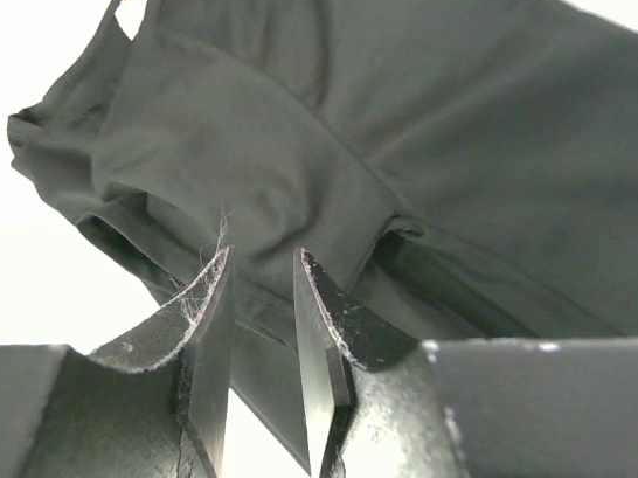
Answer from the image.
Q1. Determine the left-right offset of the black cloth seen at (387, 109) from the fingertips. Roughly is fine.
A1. Just about 6 cm right.

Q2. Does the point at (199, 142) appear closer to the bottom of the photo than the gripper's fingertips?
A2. No.

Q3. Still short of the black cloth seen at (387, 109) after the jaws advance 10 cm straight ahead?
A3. no

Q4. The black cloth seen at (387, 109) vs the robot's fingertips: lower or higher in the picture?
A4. In the picture, the black cloth seen at (387, 109) appears higher than the robot's fingertips.

